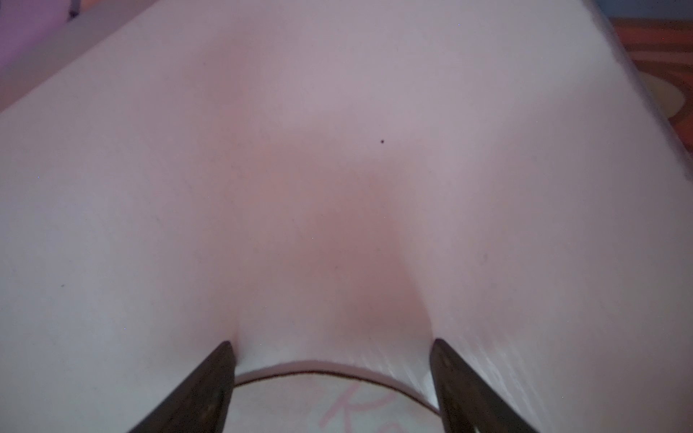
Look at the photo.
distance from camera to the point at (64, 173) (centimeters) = 9.8
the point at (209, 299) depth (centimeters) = 9.7
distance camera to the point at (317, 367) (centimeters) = 9.7
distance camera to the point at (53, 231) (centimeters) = 9.8
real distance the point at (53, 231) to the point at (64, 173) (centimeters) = 2.2
